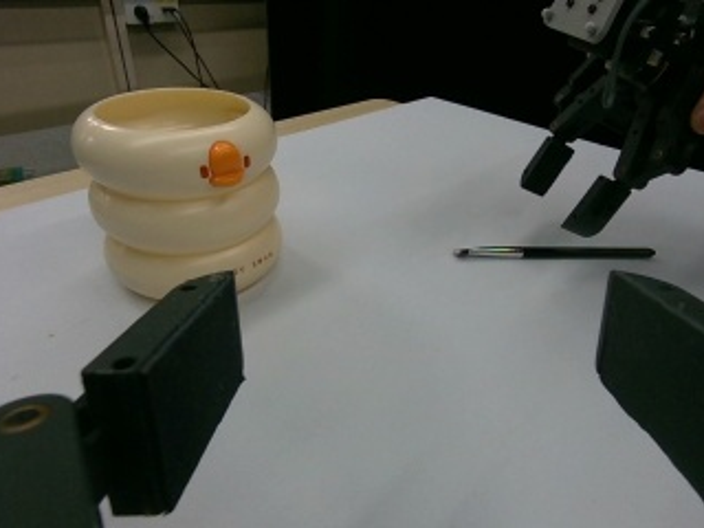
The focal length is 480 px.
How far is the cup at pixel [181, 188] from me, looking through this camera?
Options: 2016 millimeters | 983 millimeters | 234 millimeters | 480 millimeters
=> 234 millimeters
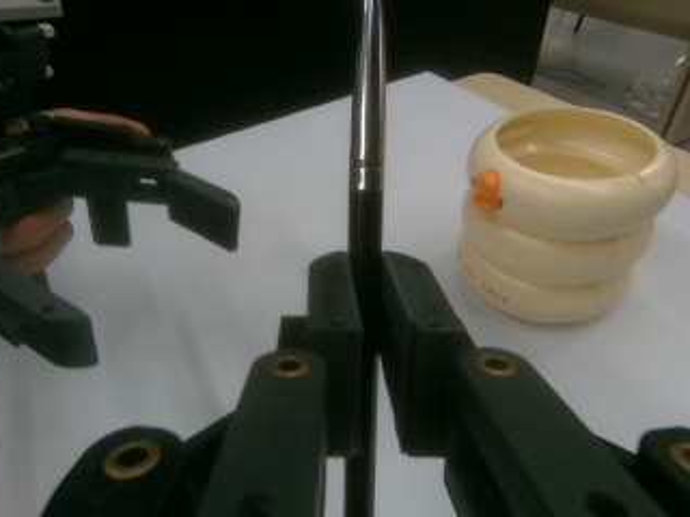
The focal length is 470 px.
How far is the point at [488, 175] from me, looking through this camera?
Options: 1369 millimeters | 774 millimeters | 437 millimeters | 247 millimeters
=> 247 millimeters
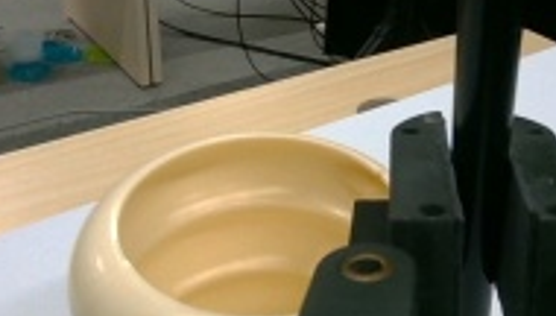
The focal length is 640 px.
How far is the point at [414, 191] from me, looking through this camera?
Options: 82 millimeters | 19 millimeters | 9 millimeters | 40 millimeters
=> 82 millimeters
